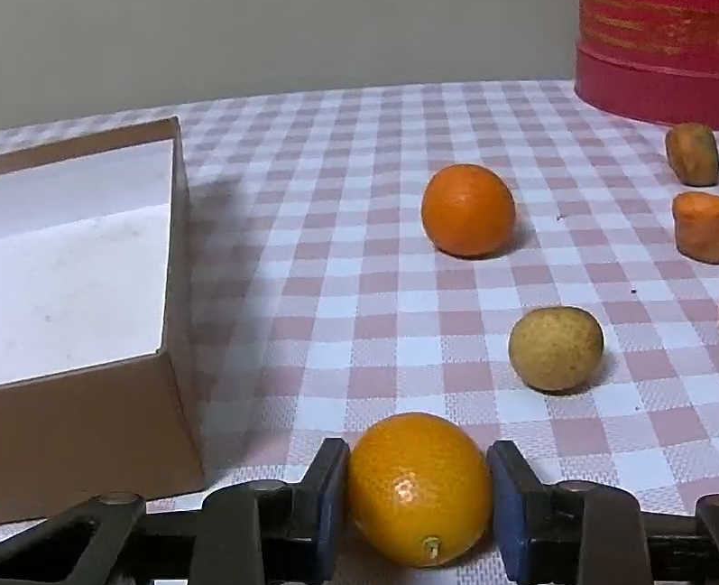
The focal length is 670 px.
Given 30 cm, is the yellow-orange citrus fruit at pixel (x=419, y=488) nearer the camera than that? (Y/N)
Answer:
Y
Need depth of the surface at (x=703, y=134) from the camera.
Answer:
about 31 cm
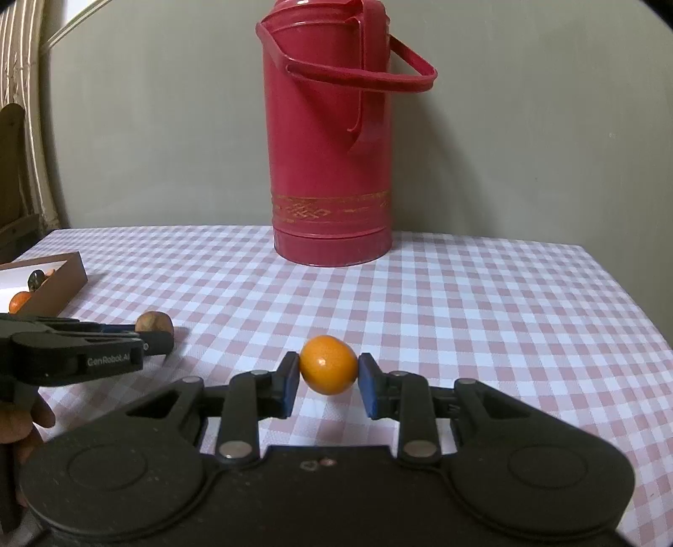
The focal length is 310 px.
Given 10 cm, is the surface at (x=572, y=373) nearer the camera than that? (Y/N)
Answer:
N
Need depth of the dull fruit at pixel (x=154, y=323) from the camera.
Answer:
about 22 cm
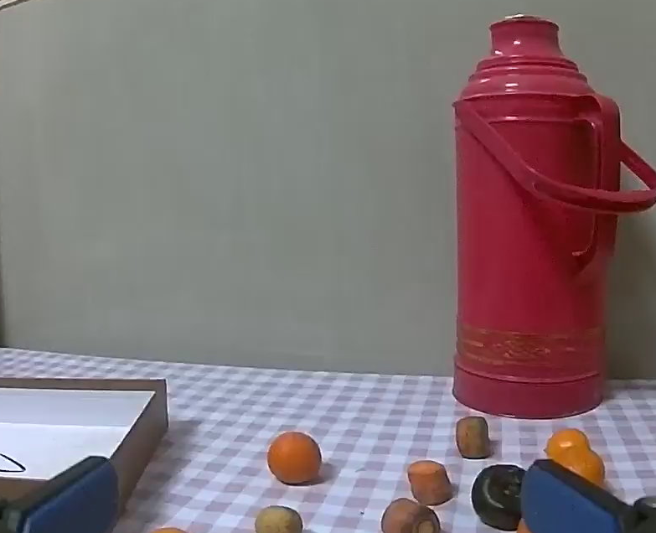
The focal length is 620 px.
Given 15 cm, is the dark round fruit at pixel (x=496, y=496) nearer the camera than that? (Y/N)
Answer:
N
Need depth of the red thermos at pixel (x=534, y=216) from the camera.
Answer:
about 52 cm
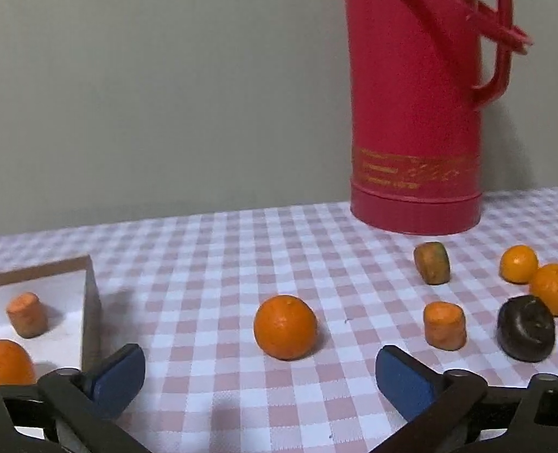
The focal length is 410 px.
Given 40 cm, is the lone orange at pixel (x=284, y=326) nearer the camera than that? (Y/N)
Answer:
Y
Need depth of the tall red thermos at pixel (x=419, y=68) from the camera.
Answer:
about 34 cm
